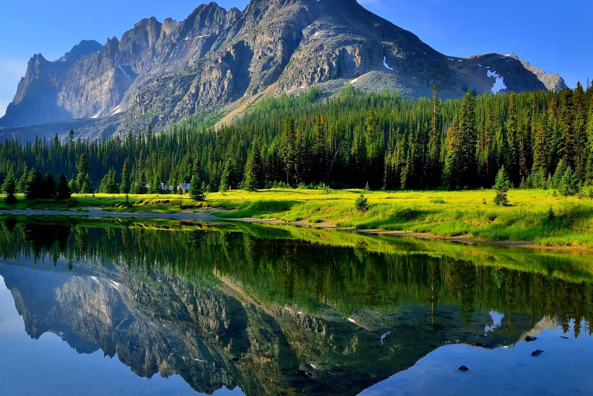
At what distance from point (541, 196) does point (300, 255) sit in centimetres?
5064

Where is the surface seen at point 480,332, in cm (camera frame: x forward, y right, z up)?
(1553, 654, -478)

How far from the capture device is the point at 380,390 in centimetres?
1086

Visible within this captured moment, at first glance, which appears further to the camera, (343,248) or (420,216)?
(420,216)

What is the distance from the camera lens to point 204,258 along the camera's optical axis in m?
33.1

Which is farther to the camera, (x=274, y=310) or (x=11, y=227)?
(x=11, y=227)

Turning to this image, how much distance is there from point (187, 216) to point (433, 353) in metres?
69.1

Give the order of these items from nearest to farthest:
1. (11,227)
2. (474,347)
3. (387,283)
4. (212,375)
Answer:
(212,375), (474,347), (387,283), (11,227)

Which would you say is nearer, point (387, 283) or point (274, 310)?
point (274, 310)

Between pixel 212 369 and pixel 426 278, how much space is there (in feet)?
53.1

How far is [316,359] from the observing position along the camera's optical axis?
12.9m

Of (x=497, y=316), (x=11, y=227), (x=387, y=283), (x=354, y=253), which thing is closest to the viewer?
(x=497, y=316)

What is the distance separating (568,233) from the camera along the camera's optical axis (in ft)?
127

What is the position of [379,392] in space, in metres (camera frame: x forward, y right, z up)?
(10.76, 2.02, -4.72)

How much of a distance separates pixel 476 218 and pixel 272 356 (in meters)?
38.6

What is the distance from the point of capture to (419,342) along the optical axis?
47.4ft

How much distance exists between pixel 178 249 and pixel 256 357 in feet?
88.6

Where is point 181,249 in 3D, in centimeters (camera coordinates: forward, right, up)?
(3861, -969, -434)

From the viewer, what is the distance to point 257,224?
67607mm

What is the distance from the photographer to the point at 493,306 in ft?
62.5

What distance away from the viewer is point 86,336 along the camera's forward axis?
15567 mm

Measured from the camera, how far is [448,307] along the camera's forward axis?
746 inches

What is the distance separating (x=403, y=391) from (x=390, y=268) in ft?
59.0
